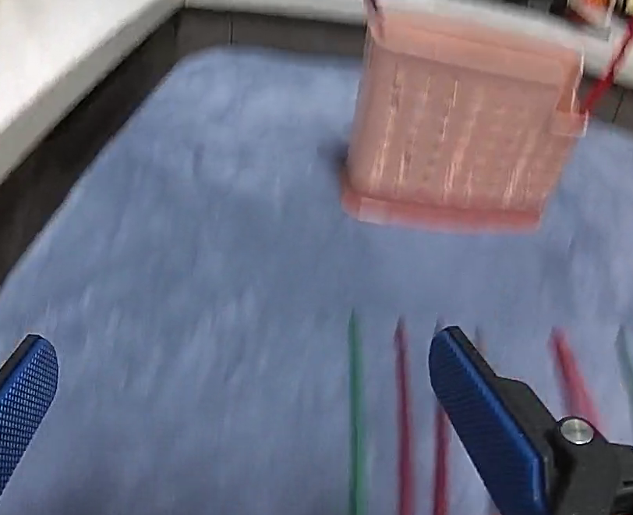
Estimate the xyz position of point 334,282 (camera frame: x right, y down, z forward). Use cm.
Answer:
(1.3, 1.7, 32.5)

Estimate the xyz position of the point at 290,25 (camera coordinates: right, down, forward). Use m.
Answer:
(-0.033, -0.360, 0.687)

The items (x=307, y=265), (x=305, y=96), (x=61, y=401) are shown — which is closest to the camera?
(x=61, y=401)

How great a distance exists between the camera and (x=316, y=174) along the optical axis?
0.405 metres

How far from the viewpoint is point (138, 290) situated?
0.295m

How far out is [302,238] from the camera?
35.0 cm

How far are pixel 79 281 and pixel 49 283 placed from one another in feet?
0.072

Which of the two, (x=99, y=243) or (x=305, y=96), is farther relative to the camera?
(x=305, y=96)

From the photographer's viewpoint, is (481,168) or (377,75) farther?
(481,168)

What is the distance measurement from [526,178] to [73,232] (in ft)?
1.155

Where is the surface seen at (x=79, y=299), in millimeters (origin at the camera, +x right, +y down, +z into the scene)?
(-151, 30, 281)

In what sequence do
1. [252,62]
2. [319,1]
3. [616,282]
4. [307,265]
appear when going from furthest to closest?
1. [319,1]
2. [252,62]
3. [616,282]
4. [307,265]

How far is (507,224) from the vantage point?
1.278 feet

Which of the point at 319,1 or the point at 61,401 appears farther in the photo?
the point at 319,1

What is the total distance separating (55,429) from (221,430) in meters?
0.090

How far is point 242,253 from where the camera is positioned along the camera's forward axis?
33.0 centimetres

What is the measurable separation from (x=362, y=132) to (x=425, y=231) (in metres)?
0.094

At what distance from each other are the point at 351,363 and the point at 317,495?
0.084 metres

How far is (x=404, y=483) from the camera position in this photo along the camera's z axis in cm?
23.2

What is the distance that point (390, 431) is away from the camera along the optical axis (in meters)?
0.255

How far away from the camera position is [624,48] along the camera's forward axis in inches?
11.49

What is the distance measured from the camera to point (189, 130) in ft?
1.407

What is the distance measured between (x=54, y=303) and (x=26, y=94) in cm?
20.0
